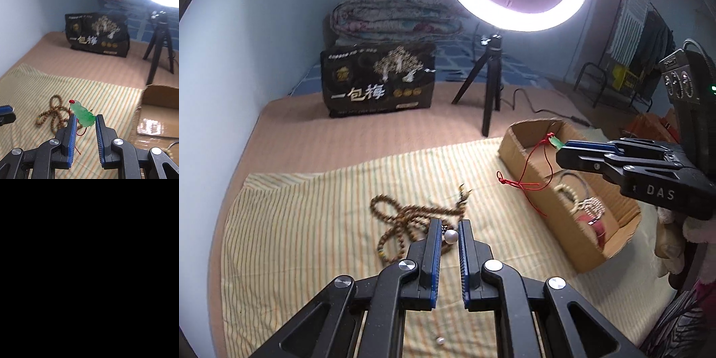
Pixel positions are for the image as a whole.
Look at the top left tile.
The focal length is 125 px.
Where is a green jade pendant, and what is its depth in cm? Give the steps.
Location: (83, 113)
Opposite edges: (69, 104), (92, 124)
Size in pixels = √((92 - 69)² + (124 - 104)²) = 30 px
True size ≈ 3.1 cm
Depth = focal length · true size / size in pixels = 125 · 3.1 / 30 = 12.9 cm
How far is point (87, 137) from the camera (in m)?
0.246
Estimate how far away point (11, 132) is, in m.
0.274
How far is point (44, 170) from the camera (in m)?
0.053
